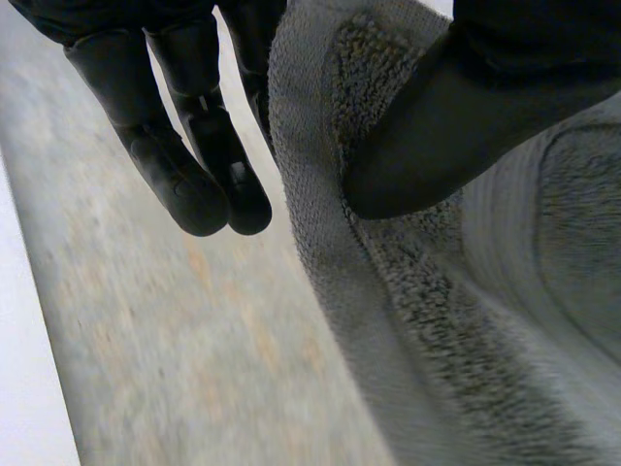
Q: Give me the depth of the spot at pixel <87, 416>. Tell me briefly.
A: I'd estimate 19 inches.
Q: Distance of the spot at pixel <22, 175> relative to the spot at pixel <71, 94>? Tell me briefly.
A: I'd say 5 inches.
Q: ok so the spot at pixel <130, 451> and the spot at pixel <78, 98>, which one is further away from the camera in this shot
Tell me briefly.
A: The spot at pixel <78, 98> is further away.
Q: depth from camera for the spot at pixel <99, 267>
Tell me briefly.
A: Somewhere near 20 inches.
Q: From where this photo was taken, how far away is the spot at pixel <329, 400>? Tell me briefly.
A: 19 inches from the camera.
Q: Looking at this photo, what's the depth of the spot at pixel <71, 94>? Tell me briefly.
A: Around 22 inches.
